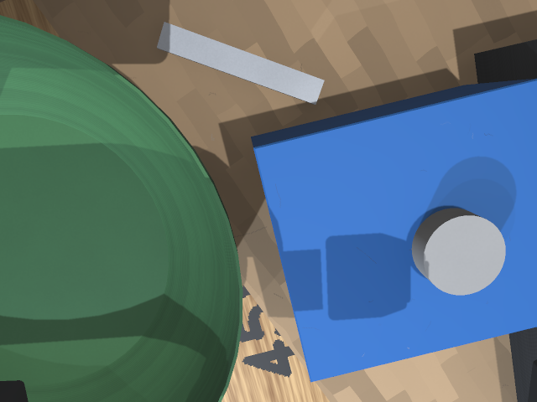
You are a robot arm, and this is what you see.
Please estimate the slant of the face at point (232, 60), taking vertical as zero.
90 degrees
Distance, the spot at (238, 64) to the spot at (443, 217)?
10 cm
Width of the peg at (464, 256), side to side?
3 cm
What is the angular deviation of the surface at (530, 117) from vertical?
90 degrees
